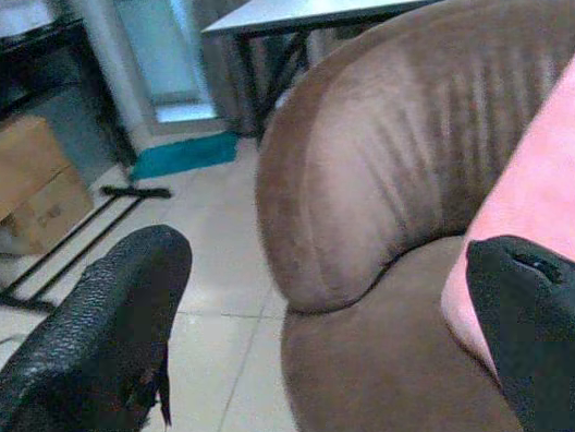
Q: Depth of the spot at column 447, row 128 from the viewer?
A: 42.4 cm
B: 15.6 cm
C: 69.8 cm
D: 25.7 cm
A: C
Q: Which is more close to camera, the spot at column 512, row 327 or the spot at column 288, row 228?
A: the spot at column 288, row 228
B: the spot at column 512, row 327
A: B
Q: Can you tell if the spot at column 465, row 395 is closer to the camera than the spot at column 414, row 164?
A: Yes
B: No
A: A
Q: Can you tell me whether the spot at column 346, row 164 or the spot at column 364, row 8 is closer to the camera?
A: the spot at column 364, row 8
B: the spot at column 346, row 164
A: B
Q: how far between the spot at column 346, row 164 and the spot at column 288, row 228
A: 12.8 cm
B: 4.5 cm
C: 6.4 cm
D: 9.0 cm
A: A
